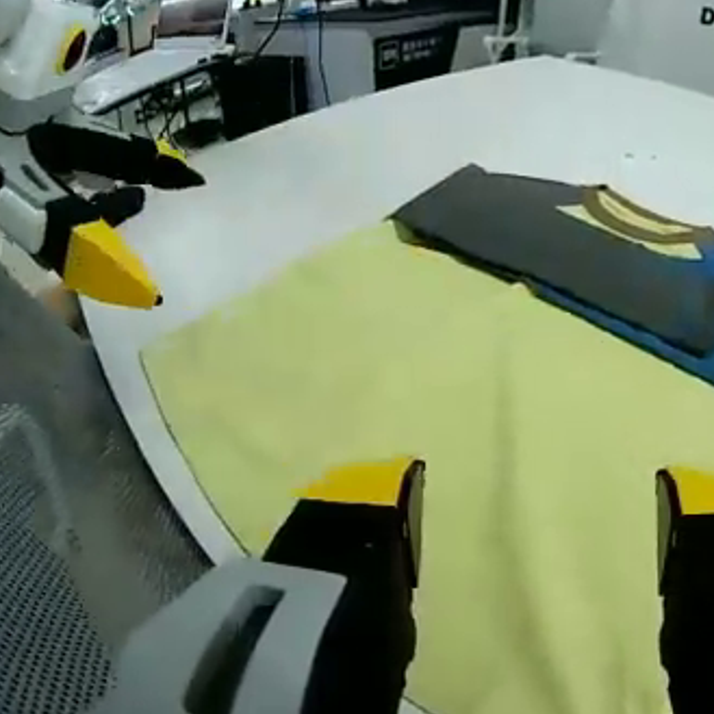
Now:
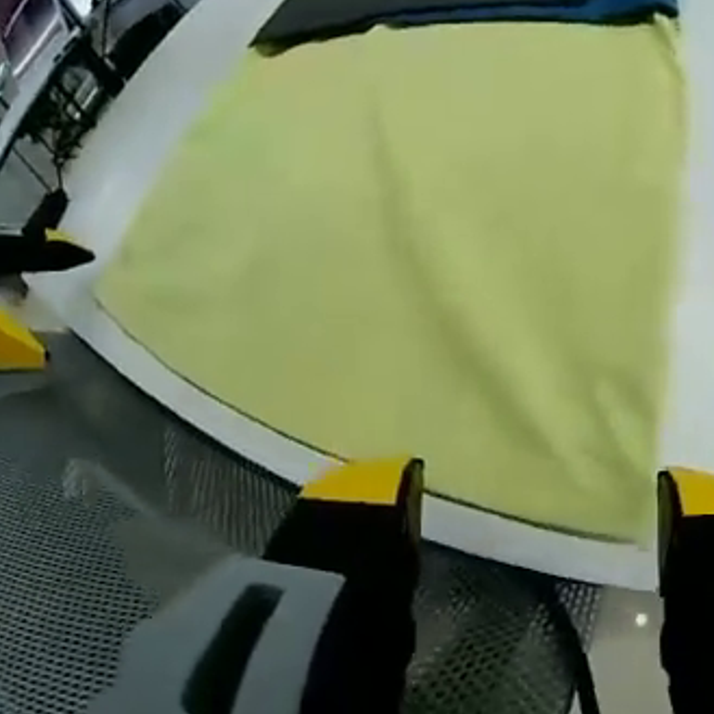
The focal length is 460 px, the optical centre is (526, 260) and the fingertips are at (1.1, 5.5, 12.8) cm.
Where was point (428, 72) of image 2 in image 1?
[557, 370]
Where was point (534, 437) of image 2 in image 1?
[564, 712]
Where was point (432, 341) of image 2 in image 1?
[500, 619]
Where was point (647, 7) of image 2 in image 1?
out of view
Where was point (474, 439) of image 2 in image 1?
[509, 702]
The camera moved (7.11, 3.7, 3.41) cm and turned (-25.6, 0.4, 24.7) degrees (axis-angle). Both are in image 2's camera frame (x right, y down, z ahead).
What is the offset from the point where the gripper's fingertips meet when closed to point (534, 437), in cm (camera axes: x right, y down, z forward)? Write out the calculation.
Match in image 1: (564, 712)
Lens distortion: too large to triangulate
Estimated depth ≈ 13.9 cm
Right of the camera ≈ 0.3 cm
Down from the camera ≈ 5.6 cm
From the fingertips = (right, down, depth) - fingertips = (0.3, 5.6, 13.9) - (1.1, 5.5, 12.8) = (-0.8, 0.1, 1.1) cm
Between the fingers? maybe
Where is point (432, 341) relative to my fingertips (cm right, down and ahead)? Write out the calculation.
Match in image 1: (500, 619)
Lens distortion: too large to triangulate
Estimated depth ≈ 16.1 cm
Right of the camera = (x - centre x) * depth / focal length = (432 - 526) * 16.1 / 460 = -3.3 cm
Down from the camera = (y - centre y) * depth / focal length = (341 - 260) * 16.1 / 460 = 2.8 cm
From the fingertips = (right, down, depth) - fingertips = (-3.3, 2.8, 16.1) - (1.1, 5.5, 12.8) = (-4.4, -2.7, 3.3) cm
Between the fingers? no
